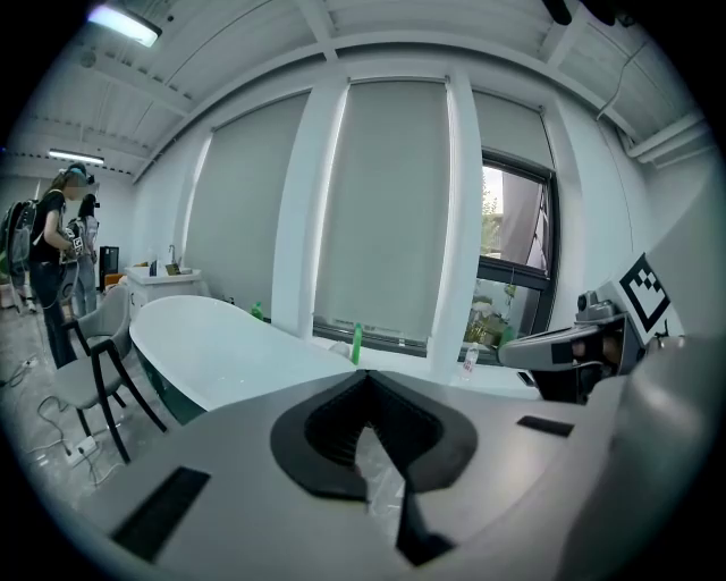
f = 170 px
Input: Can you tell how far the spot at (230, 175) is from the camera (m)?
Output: 1.134 m.
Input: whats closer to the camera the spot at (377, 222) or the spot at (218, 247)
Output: The spot at (377, 222).
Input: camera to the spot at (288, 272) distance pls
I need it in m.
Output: 0.926 m.
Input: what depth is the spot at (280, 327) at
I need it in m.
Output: 0.967 m.
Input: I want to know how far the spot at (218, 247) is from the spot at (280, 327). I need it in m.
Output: 0.993 m.
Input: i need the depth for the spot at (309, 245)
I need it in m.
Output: 0.946 m.
